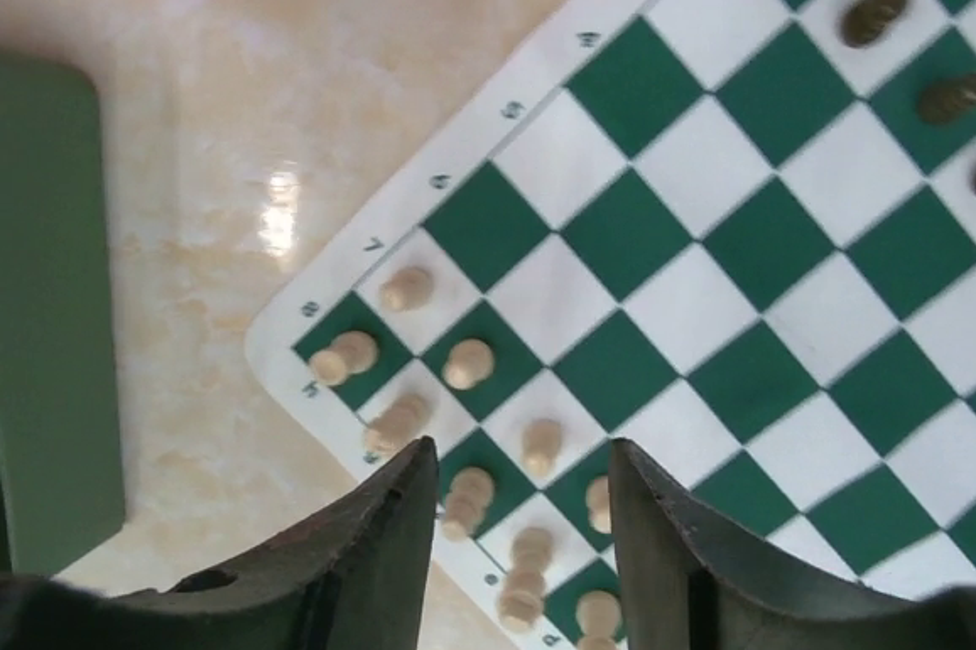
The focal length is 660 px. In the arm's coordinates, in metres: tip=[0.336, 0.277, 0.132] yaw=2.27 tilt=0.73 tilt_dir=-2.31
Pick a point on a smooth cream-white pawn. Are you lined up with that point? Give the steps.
Smooth cream-white pawn: at (519, 603)
Going straight down, the gripper lands at: (560, 371)
Error right in the picture ≈ -0.012 m
Error up in the picture ≈ -0.079 m
Picture right, in the arm's axes = (cos(yaw), sin(yaw)) = (cos(2.27), sin(2.27)) = (-0.644, 0.765)
Picture up, in the arm's axes = (-sin(yaw), cos(yaw)) = (-0.765, -0.644)
Move = error right × picture right + error up × picture up = -0.012 × (-0.644, 0.765) + (-0.079) × (-0.765, -0.644) = (0.068, 0.042) m
Target = tip + move = (0.336, 0.277) + (0.068, 0.042) = (0.404, 0.319) m
Length of the move = √(0.068² + 0.042²) = 0.080 m
Lined up (within 0.02 m)? 0.080 ≥ 0.02, so no
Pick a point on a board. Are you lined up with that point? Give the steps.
Board: at (718, 255)
Going straight down, the gripper lands at: (560, 371)
Error right in the picture ≈ 0.058 m
Error up in the picture ≈ 0.045 m
Picture right, in the arm's axes = (cos(yaw), sin(yaw)) = (cos(2.27), sin(2.27)) = (-0.644, 0.765)
Picture up, in the arm's axes = (-sin(yaw), cos(yaw)) = (-0.765, -0.644)
Move = error right × picture right + error up × picture up = 0.058 × (-0.644, 0.765) + 0.045 × (-0.765, -0.644) = (-0.072, 0.015) m
Target = tip + move = (0.336, 0.277) + (-0.072, 0.015) = (0.264, 0.292) m
Length of the move = √((-0.072)² + 0.015²) = 0.074 m
Lined up (within 0.02 m)? 0.074 ≥ 0.02, so no
